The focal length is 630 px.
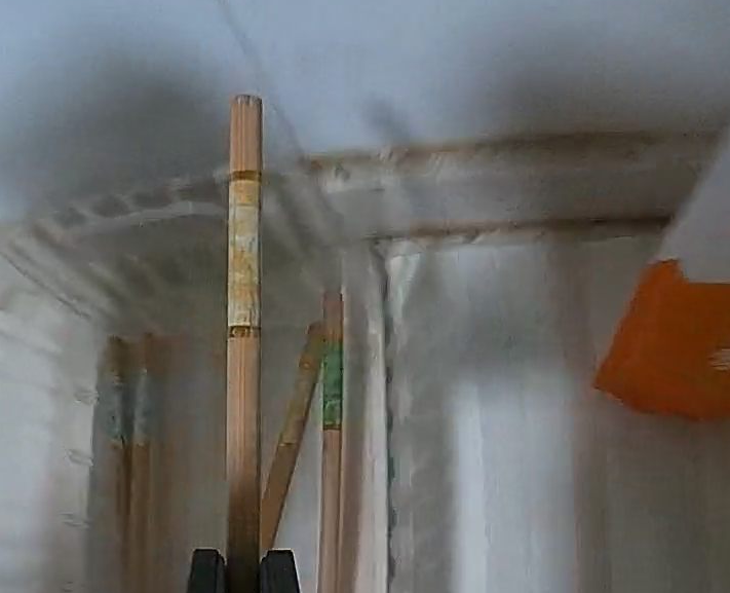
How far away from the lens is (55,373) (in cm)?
27.6

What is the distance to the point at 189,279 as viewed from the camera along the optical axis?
267mm

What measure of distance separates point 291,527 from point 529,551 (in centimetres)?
9.2

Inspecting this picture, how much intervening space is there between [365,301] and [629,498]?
0.428 feet

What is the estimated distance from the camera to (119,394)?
0.26 meters

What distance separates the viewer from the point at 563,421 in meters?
0.23

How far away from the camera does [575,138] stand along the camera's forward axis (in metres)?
0.20

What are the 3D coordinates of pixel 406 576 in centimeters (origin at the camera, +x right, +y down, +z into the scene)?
(1.8, 10.1, 21.8)

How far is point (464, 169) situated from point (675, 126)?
3.06 inches

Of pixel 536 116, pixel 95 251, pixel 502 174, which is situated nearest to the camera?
pixel 536 116

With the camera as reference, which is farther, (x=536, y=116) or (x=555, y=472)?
(x=555, y=472)

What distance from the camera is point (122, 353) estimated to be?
0.27 m

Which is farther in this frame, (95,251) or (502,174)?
(95,251)

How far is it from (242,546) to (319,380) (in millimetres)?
135

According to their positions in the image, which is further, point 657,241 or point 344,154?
point 657,241

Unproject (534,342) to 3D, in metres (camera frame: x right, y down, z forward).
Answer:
(0.067, 0.016, 0.244)

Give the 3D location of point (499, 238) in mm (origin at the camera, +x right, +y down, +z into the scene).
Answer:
(56, -25, 259)

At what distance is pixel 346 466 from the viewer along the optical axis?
0.24m

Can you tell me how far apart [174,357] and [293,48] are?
15.1 cm

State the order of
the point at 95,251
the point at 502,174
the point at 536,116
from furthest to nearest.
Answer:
the point at 95,251 > the point at 502,174 > the point at 536,116

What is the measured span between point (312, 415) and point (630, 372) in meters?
0.12

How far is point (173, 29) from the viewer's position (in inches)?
6.19

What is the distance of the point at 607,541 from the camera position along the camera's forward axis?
211 millimetres
